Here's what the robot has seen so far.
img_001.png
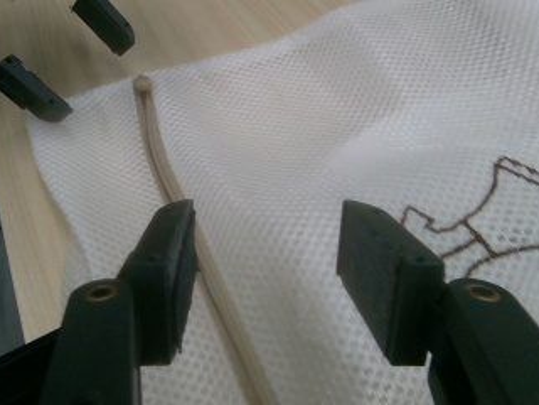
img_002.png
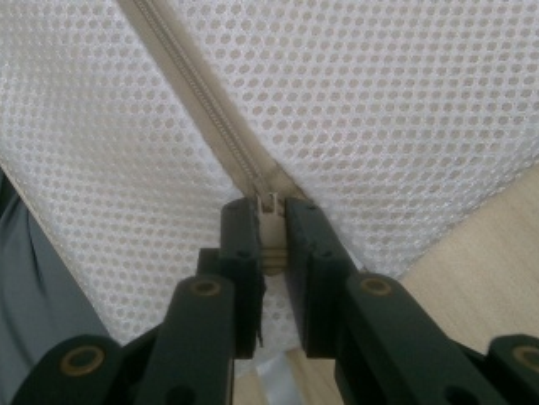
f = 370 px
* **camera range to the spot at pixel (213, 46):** 10.2 cm.
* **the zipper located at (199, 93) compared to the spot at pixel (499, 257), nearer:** The zipper located at (199, 93).
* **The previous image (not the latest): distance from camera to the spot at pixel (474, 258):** 17.4 cm.
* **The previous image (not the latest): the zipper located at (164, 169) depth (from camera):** 20.5 cm.
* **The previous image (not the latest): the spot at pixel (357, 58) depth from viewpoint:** 25.0 cm.
